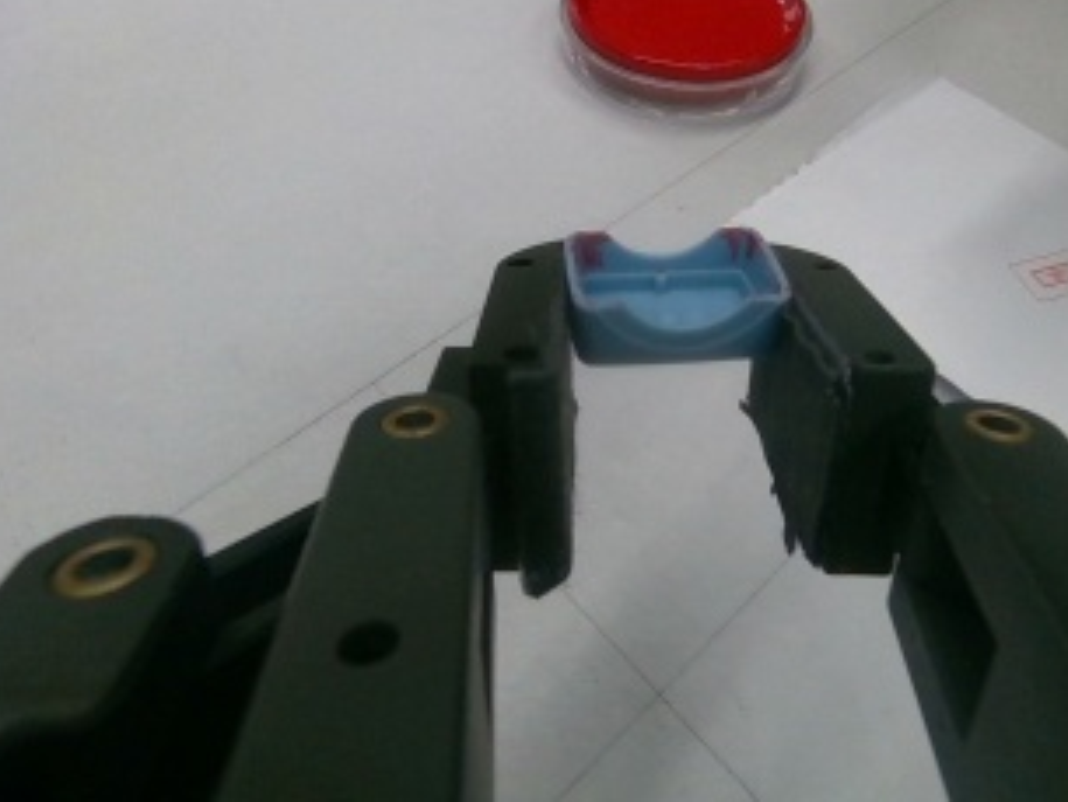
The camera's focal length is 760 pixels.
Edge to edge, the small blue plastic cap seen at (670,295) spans 0.5 inches.
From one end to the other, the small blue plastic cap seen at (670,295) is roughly 0.9 inches.
